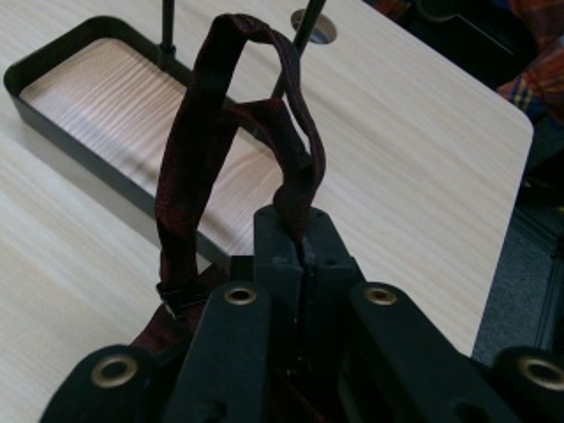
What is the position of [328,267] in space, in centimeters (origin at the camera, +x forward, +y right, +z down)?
(8.0, 0.9, 1.1)

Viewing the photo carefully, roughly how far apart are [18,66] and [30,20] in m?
0.08

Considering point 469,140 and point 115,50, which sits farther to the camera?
point 469,140

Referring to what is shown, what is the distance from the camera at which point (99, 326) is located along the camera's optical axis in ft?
0.70

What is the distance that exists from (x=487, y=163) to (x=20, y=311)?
0.40m

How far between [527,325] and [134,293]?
4.029 feet

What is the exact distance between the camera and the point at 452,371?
0.06m

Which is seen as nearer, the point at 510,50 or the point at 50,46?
the point at 50,46

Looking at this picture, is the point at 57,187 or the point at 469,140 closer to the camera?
the point at 57,187

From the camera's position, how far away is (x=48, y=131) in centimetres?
23.8

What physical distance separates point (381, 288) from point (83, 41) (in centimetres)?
29.2

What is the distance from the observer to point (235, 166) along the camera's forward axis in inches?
10.99

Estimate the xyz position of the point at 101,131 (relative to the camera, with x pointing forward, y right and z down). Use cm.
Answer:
(25.5, -12.5, -5.5)

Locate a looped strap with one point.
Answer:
(208, 133)

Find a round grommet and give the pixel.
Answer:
[312, 27]

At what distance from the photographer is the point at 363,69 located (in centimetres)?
38.1

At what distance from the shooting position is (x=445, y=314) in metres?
0.29

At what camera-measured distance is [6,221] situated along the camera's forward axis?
8.62 inches

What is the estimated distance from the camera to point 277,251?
86mm
